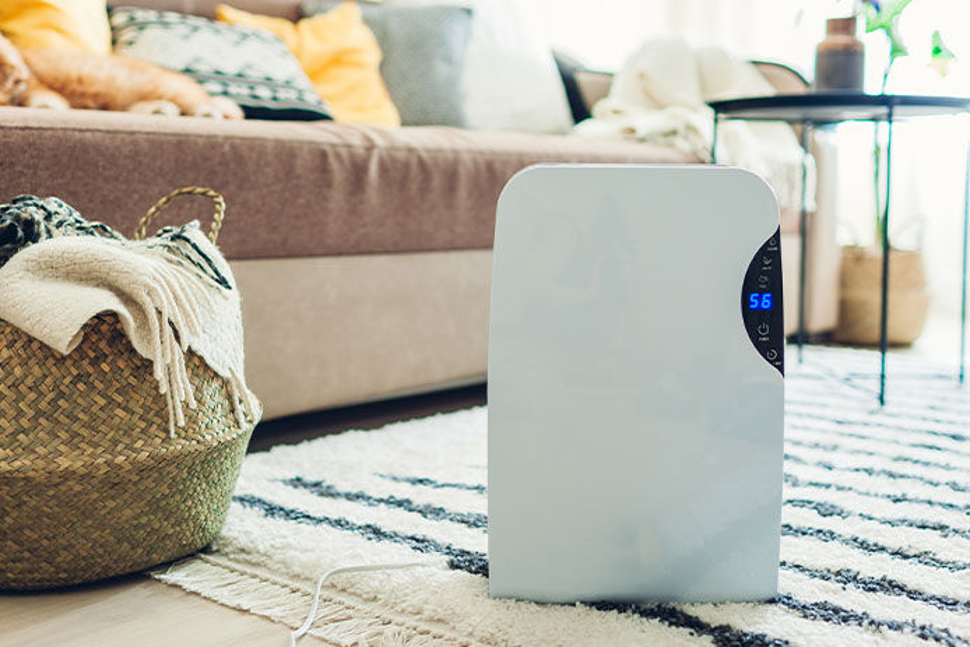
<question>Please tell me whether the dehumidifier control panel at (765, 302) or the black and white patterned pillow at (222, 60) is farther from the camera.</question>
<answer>the black and white patterned pillow</answer>
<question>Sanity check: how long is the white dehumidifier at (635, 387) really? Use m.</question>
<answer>about 0.48 metres</answer>
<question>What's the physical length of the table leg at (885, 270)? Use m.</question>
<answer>about 0.52 metres</answer>
